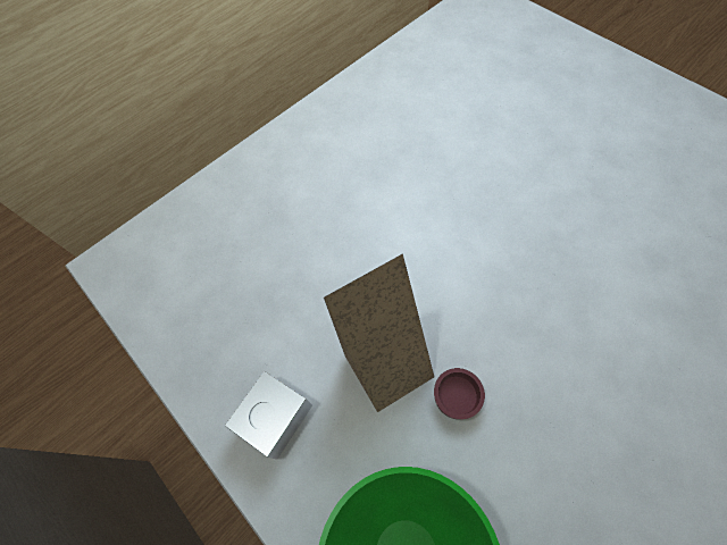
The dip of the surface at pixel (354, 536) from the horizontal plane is 57°.
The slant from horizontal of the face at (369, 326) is 67°.
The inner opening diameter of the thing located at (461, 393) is 1.7 inches.
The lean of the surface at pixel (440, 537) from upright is 40°.
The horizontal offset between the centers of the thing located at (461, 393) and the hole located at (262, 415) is 7.8 inches.
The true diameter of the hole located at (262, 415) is 1.1 inches.
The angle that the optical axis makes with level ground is 64°.
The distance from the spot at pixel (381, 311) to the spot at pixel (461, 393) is 6.1 inches.
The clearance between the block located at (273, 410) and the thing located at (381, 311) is 2.2 inches.
